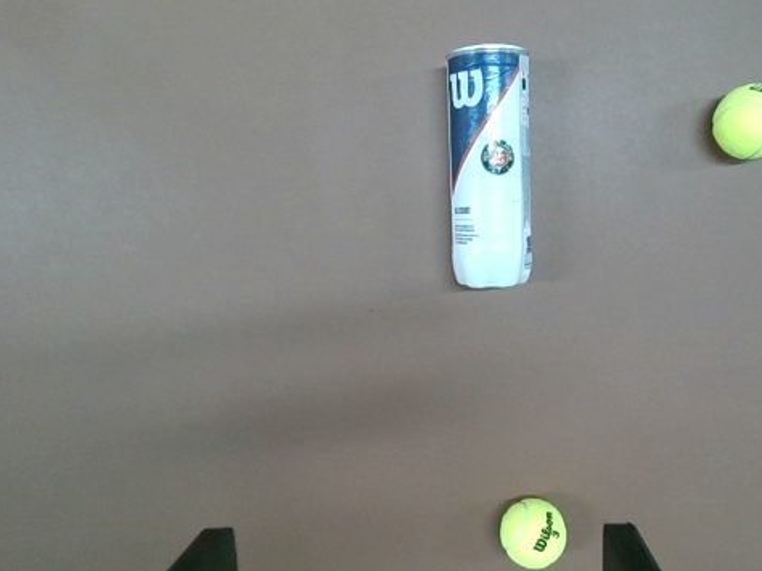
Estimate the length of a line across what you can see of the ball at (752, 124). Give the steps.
Physical span ≈ 6.5 cm
Edge pixels: (752, 84), (752, 158)
Span in the image = 158 - 84 = 74 px
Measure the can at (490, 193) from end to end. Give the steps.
Physical span ≈ 20.9 cm
Edge pixels: (487, 44), (492, 286)
Span in the image = √((492 - 487)² + (286 - 44)²) = 242 px
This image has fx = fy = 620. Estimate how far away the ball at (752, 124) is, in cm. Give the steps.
Depth = focal length × physical span / span in the image = 620 × 6.5 / 74 = 54.5 cm
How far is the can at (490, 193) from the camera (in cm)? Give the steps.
Depth = focal length × physical span / span in the image = 620 × 20.9 / 242 = 53.5 cm
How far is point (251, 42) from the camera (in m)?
0.596
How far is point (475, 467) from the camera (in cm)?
66.6
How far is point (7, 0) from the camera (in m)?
0.592
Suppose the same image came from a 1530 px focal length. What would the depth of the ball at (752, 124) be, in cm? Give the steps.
Depth = focal length × physical span / span in the image = 1530 × 6.5 / 74 = 134.4 cm
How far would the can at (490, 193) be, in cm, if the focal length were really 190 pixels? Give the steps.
Depth = focal length × physical span / span in the image = 190 × 20.9 / 242 = 16.4 cm
